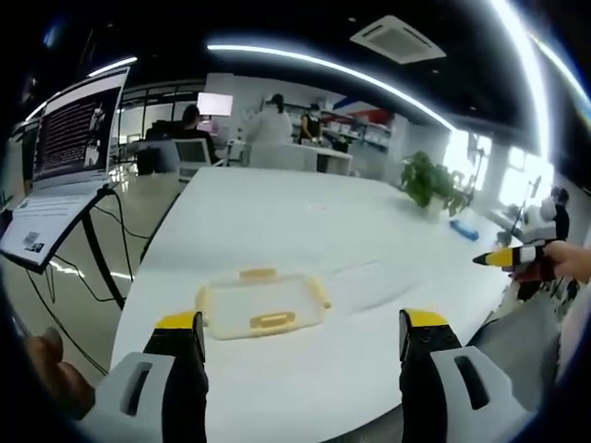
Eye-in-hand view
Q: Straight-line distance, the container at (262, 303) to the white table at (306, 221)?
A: 32.0 centimeters
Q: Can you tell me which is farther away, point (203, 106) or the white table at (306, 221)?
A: point (203, 106)
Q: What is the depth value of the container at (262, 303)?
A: 28.2 centimeters
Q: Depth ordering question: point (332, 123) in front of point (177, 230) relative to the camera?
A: no
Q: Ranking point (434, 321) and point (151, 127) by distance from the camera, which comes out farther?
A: point (151, 127)
